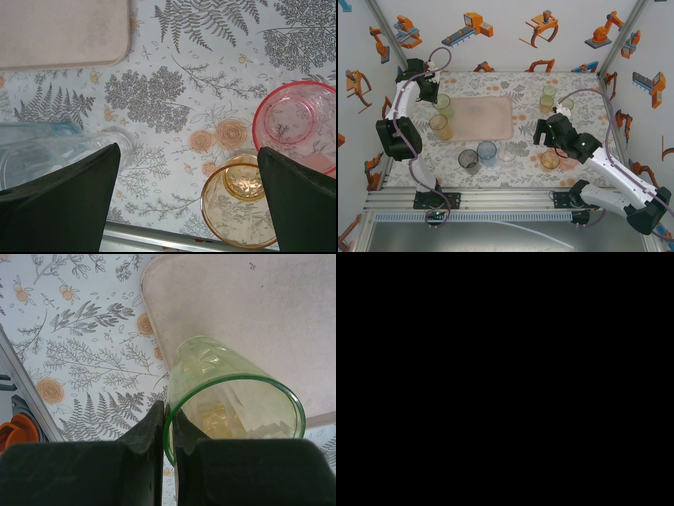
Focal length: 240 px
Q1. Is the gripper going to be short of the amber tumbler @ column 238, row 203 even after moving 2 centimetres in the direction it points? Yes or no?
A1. Yes

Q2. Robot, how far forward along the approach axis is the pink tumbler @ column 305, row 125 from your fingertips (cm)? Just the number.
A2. 9.7

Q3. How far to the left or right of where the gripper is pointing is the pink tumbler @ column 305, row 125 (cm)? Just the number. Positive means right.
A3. +13.7

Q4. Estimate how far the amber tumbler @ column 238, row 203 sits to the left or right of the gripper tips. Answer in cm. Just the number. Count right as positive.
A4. +6.4

